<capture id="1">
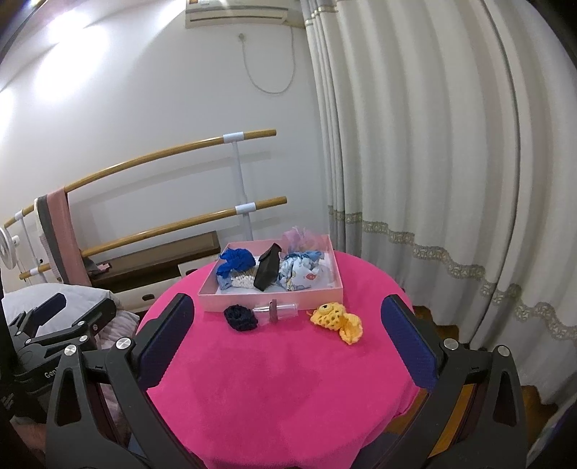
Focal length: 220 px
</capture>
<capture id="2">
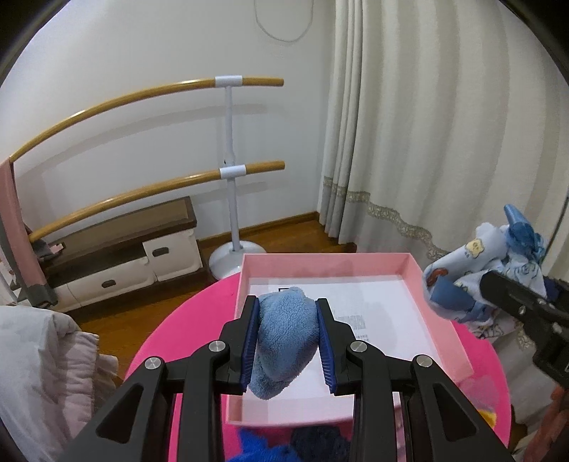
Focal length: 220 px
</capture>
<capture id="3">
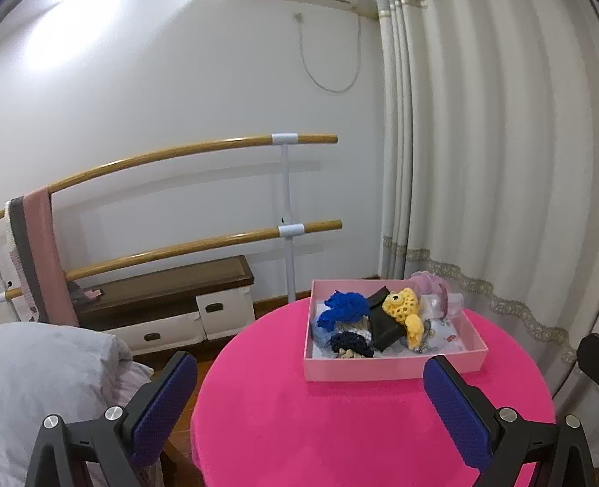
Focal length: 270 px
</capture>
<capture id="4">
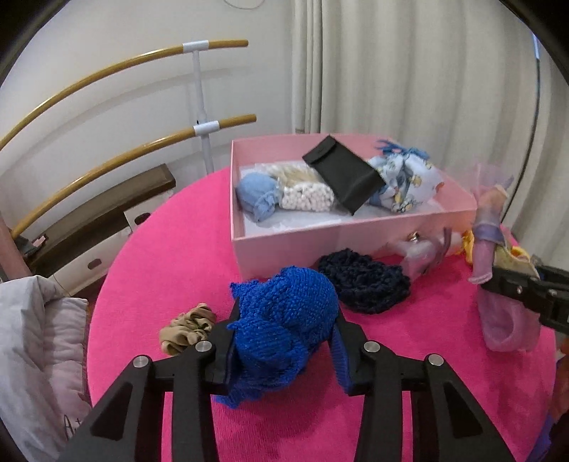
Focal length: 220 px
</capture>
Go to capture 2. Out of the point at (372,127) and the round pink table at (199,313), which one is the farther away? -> point at (372,127)
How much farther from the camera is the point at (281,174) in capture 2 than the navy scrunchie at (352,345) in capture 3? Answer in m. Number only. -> 1.21
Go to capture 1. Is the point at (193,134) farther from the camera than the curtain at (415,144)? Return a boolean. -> true
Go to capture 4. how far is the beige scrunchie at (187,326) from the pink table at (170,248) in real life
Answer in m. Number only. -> 0.11
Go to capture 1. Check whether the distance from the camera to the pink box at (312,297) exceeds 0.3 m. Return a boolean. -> true
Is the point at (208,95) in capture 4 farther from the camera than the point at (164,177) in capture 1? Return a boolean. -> false
